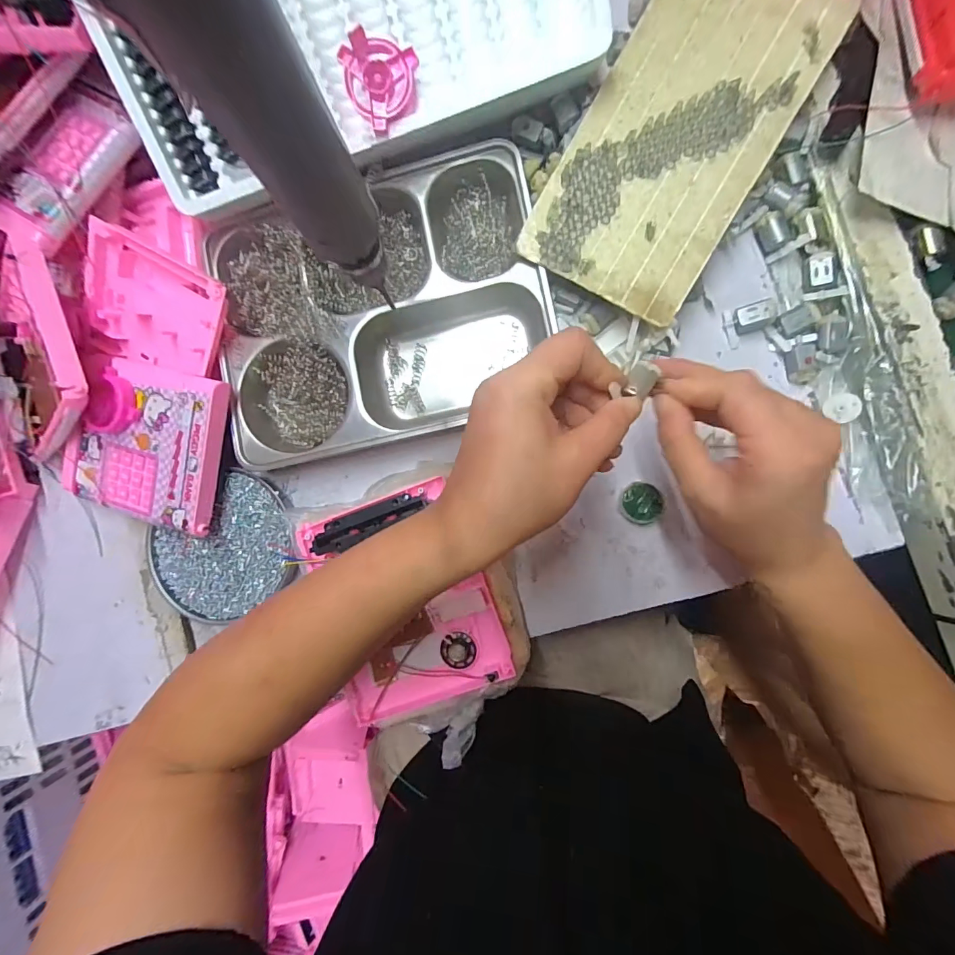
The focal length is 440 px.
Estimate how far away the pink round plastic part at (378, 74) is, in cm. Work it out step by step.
Endpoints: (378, 37), (378, 137)
Real size ≈ 7.1 cm
Size in pixels = 137 - 37 = 100 px
Distance = focal length · real size / size in pixels = 440 · 7.1 / 100 = 31.2 cm
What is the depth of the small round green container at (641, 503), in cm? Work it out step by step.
Endpoints: (619, 504), (664, 504)
Real size ≈ 3.7 cm
Size in pixels = 664 - 619 = 45 px
Distance = focal length · real size / size in pixels = 440 · 3.7 / 45 = 36.2 cm
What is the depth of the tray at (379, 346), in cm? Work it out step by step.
Endpoints: (225, 357), (549, 282)
Real size ≈ 28.6 cm
Size in pixels = √((549 - 225)² + (357 - 282)²) = 333 px
Distance = focal length · real size / size in pixels = 440 · 28.6 / 333 = 37.8 cm
